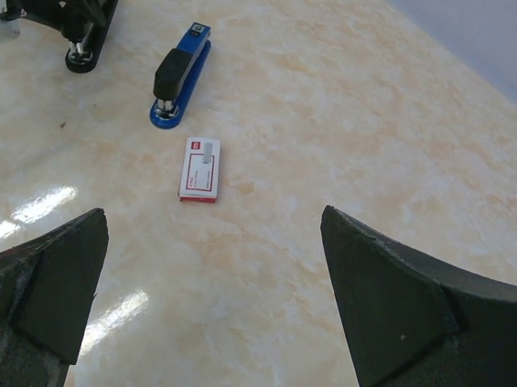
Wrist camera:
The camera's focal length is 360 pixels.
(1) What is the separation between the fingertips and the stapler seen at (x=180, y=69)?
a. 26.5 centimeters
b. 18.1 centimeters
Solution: a. 26.5 centimeters
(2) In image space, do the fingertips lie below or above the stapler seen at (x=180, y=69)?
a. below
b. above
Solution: a. below
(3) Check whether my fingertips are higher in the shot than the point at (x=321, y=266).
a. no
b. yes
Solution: b. yes
